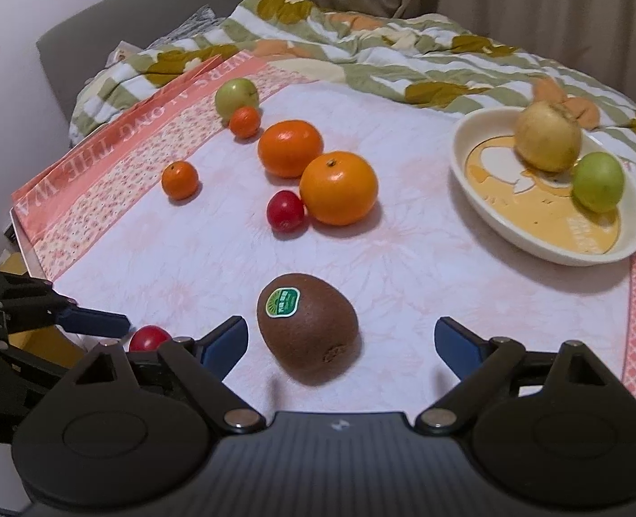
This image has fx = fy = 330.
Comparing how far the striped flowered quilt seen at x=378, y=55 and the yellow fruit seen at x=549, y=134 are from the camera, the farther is the striped flowered quilt.
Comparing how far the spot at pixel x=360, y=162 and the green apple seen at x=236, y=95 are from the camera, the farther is the green apple seen at x=236, y=95.
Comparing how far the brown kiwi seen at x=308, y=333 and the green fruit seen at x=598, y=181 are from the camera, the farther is the green fruit.
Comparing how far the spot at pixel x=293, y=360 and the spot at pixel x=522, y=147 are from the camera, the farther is the spot at pixel x=522, y=147.
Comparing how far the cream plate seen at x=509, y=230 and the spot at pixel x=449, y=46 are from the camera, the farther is the spot at pixel x=449, y=46.
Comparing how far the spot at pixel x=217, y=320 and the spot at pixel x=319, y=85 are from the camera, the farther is the spot at pixel x=319, y=85.
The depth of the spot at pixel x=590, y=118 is 583mm.
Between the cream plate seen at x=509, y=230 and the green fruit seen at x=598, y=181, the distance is 109mm.
